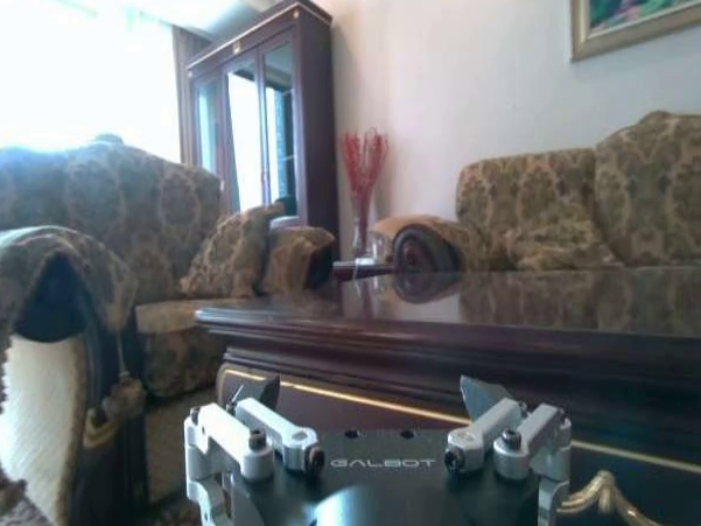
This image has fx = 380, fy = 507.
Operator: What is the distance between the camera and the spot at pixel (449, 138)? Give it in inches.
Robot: 100.8 in.
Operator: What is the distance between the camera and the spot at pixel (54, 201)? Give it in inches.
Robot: 53.9 in.
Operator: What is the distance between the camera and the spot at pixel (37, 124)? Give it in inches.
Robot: 117.7 in.
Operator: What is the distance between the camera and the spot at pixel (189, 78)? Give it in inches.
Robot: 144.7 in.
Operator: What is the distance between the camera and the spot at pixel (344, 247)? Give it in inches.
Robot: 119.0 in.
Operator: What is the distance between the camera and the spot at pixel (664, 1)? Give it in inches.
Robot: 75.3 in.
